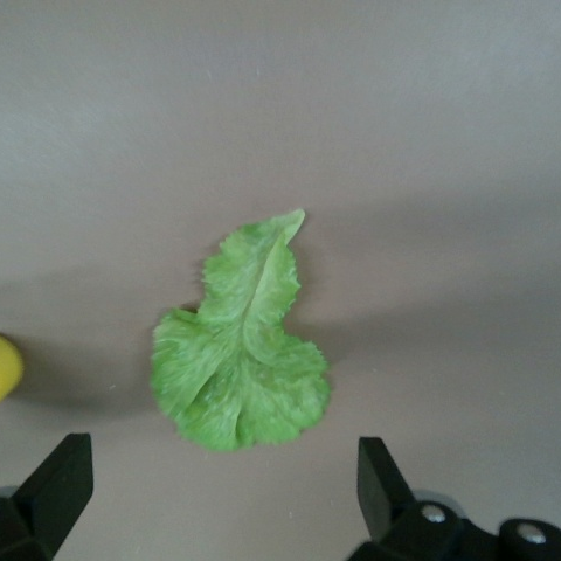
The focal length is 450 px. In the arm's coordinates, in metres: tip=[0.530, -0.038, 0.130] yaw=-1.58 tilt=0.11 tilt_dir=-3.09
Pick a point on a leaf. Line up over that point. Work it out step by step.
Leaf: pixel (239, 357)
Where the gripper would land: (238, 334)
Error right in the image ≈ 0.000 m
Error up in the image ≈ -0.016 m
Image right, in the arm's axes = (cos(yaw), sin(yaw)) = (cos(-1.58), sin(-1.58)) = (-0.009, -1.000)
Image up, in the arm's axes = (-sin(yaw), cos(yaw)) = (1.000, -0.009)
Move = error right · image right + error up · image up = 0.000 · (-0.009, -1.000) + (-0.016) · (1.000, -0.009) = (-0.016, 0.000) m
Target = tip + move = (0.530, -0.038) + (-0.016, 0.000) = (0.514, -0.038) m
Distance to move = √((-0.016)² + 0.000²) = 0.016 m
Lined up before moving (within 0.02 m)? 0.016 < 0.02, so yes
